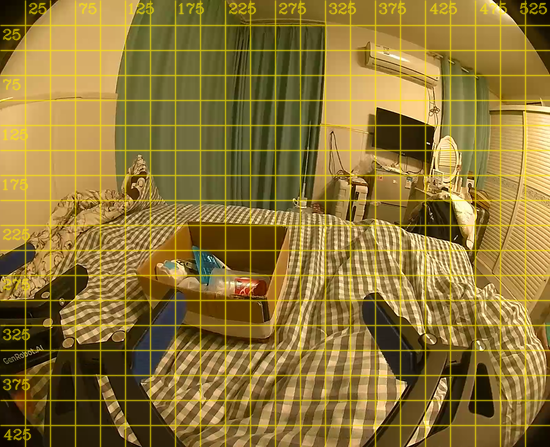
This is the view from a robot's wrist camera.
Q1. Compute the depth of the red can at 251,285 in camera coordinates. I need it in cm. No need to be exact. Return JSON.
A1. {"result_cm": 30}

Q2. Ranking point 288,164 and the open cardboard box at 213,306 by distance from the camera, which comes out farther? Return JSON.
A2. {"result": "point 288,164"}

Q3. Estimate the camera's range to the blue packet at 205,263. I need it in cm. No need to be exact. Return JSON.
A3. {"result_cm": 36}

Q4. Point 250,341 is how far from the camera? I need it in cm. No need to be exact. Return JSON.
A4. {"result_cm": 29}

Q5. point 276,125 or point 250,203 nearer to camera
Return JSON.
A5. {"result": "point 276,125"}

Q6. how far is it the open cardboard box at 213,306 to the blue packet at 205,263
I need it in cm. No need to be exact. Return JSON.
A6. {"result_cm": 12}

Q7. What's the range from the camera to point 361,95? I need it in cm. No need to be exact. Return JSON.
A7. {"result_cm": 177}

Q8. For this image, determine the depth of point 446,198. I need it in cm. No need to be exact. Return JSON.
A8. {"result_cm": 101}

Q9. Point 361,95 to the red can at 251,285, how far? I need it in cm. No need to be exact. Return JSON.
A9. {"result_cm": 231}

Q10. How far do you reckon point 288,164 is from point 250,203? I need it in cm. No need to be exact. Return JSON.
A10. {"result_cm": 63}

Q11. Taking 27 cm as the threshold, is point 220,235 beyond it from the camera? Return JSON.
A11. {"result": true}

